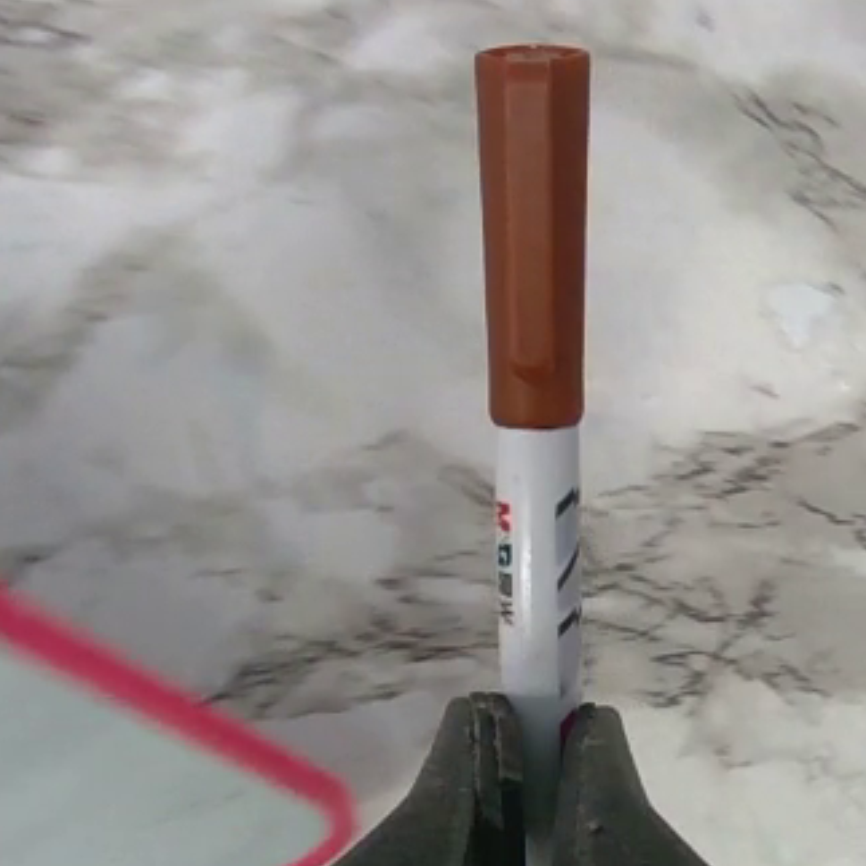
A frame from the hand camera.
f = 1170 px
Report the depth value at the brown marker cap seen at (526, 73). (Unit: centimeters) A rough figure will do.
12cm
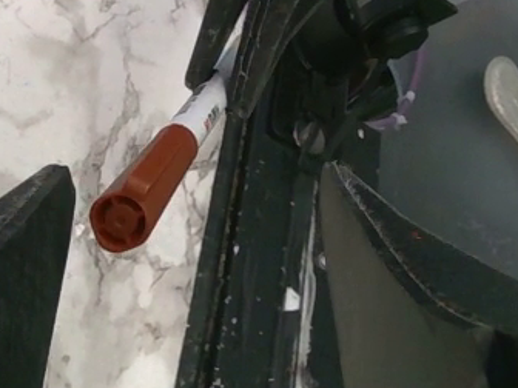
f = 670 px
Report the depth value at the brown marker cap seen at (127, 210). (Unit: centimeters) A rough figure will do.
13cm
